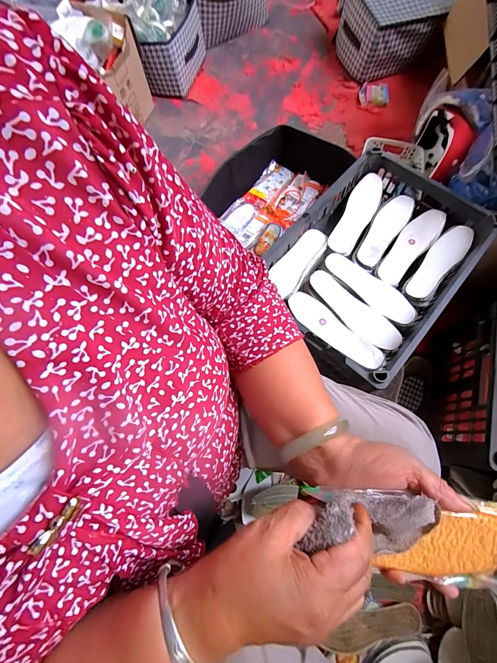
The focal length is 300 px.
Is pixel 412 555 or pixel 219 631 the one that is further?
pixel 412 555

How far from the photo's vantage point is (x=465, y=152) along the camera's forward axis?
855 mm

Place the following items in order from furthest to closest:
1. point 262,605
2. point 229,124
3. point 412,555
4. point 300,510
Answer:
1. point 229,124
2. point 412,555
3. point 300,510
4. point 262,605

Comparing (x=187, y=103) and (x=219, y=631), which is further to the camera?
(x=187, y=103)

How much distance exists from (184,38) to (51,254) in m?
1.560

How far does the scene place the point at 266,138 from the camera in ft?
2.951

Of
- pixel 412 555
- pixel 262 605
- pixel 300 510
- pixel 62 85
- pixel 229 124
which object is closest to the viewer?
pixel 62 85

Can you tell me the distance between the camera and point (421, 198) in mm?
725

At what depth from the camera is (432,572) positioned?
0.256 meters

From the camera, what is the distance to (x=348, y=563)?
0.614ft

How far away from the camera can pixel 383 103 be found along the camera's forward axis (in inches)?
45.22

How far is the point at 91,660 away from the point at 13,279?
0.229 m

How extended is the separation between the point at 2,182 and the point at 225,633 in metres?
0.262

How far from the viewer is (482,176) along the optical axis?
0.787 m

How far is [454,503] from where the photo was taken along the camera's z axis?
235 millimetres

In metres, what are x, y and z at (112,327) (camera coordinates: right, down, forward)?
(-0.078, -0.002, 0.173)

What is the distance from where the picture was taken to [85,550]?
0.602 ft

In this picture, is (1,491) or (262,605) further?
(262,605)

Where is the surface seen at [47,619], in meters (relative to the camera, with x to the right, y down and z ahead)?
(-0.113, 0.163, 0.169)

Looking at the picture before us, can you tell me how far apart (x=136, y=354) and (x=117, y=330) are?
2.0cm

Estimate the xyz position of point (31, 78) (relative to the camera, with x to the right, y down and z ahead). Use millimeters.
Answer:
(-94, -110, 131)

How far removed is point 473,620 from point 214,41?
2.195 m

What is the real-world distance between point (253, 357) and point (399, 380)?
0.616m
